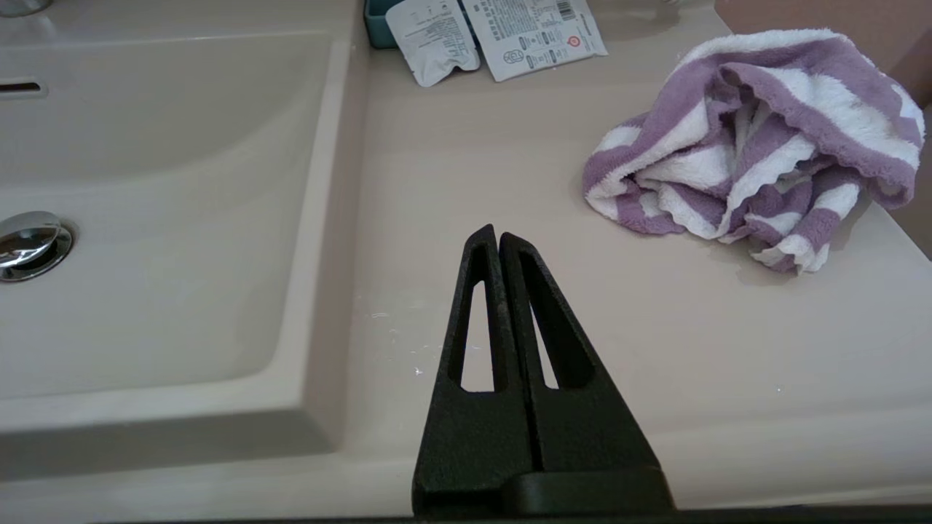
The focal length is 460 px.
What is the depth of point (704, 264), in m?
0.289
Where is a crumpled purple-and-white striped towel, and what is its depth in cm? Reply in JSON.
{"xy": [757, 145], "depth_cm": 27.8}
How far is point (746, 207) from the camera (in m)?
0.282
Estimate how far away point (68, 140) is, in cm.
41.5
